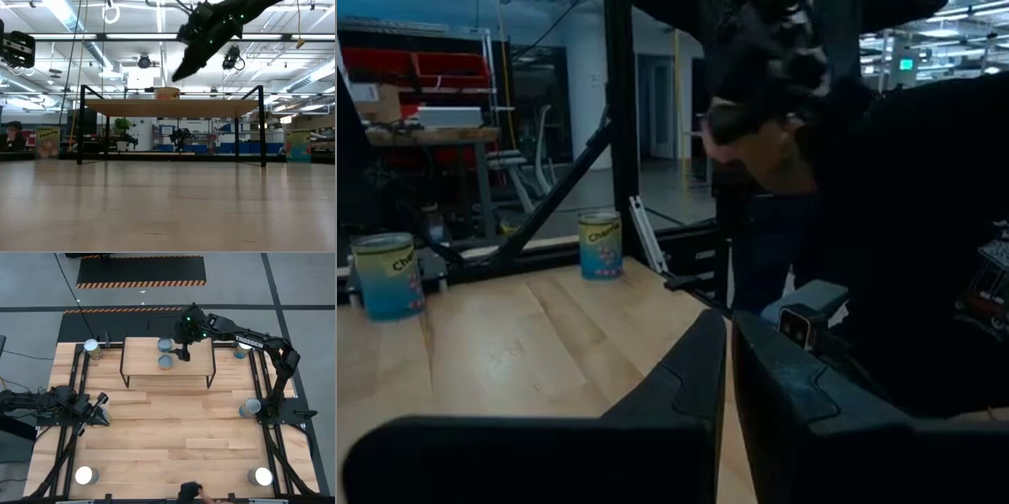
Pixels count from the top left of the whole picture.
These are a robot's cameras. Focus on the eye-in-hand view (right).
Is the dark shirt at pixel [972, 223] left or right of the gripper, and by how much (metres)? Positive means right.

0.268

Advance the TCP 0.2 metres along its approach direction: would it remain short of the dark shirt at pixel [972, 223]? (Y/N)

Y.

